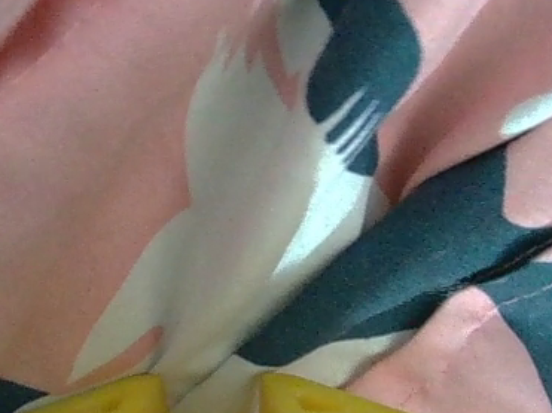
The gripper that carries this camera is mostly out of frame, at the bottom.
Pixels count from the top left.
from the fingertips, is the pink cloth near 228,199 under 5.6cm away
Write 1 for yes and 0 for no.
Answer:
1
